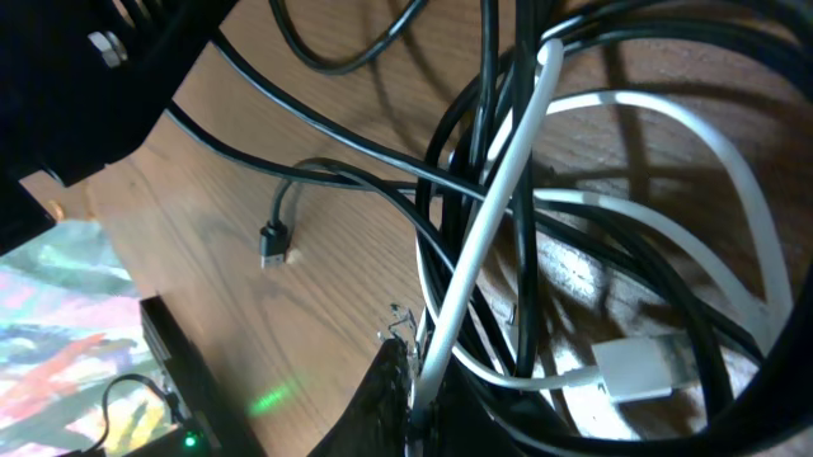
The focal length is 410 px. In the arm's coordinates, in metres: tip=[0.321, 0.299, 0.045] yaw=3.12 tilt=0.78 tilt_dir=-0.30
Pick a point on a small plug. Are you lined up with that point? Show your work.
Small plug: at (275, 241)
Spot straight below the gripper: (477, 333)
Offset right in the picture ≈ -0.140 m
Offset up in the picture ≈ -0.004 m
Picture right, in the arm's axes = (cos(yaw), sin(yaw)) = (cos(3.12), sin(3.12)) = (-1.000, 0.022)
Picture up, in the arm's axes = (-sin(yaw), cos(yaw)) = (-0.022, -1.000)
Move = offset right × picture right + offset up × picture up = -0.140 × (-1.000, 0.022) + (-0.004) × (-0.022, -1.000) = (0.140, 0.001) m
Target = tip + move = (0.321, 0.299) + (0.140, 0.001) = (0.461, 0.300) m
Length of the move = √(0.140² + 0.001²) = 0.140 m
Lined up (within 0.02 m)? 0.140 ≥ 0.02, so no
